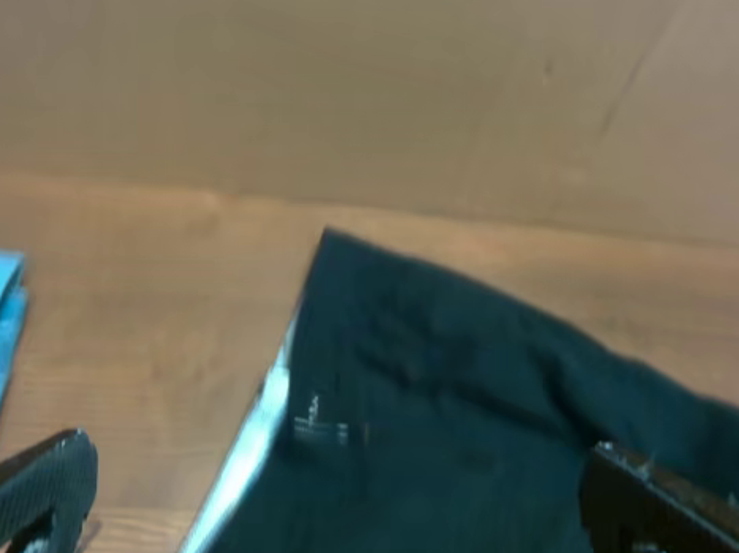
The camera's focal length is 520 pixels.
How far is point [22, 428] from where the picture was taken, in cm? 37.3
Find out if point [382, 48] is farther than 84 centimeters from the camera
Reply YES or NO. NO
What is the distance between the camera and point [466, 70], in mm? 536
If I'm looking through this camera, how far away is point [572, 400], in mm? 443
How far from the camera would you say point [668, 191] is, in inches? 26.9
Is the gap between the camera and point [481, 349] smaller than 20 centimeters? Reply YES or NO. NO
